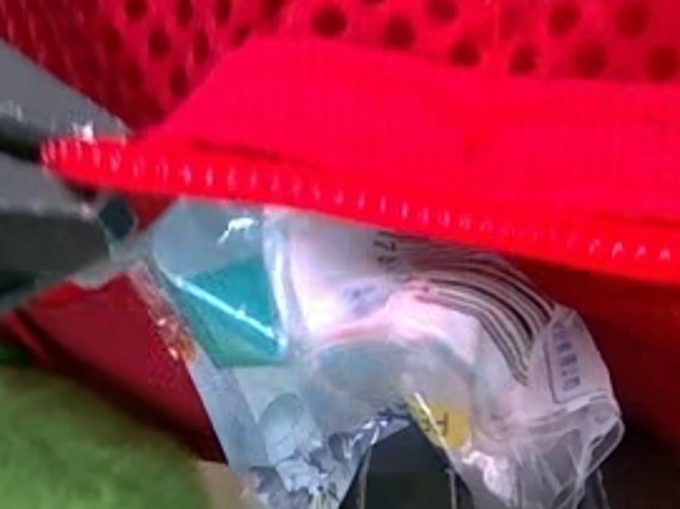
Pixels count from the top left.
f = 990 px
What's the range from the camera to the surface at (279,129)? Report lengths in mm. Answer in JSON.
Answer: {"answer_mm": 74}
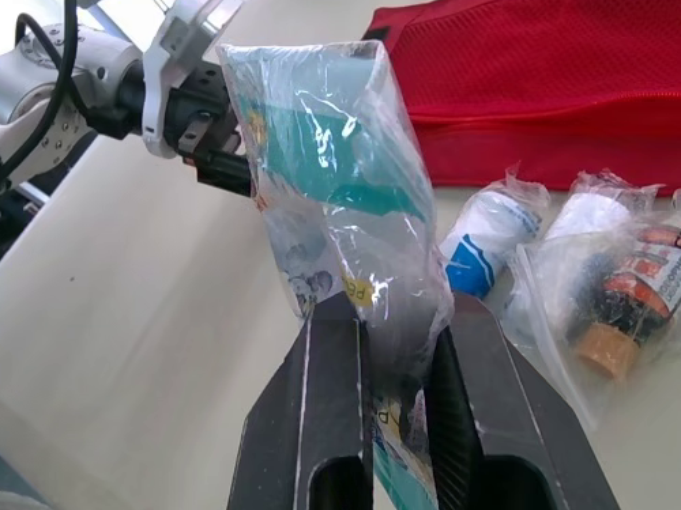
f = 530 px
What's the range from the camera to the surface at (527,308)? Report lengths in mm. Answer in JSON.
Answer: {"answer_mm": 221}
